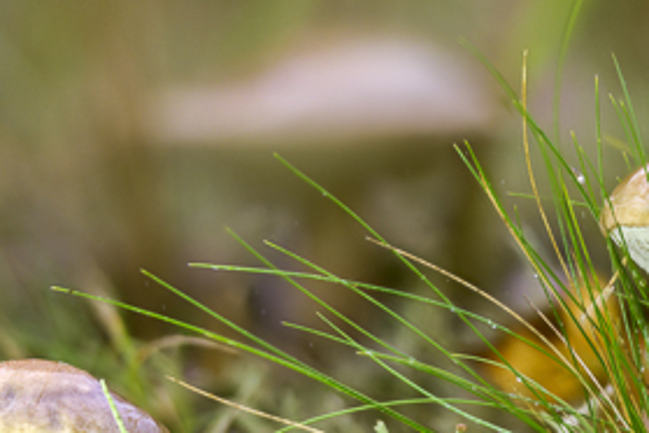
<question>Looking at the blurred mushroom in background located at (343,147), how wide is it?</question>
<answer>About 7.6 cm.</answer>
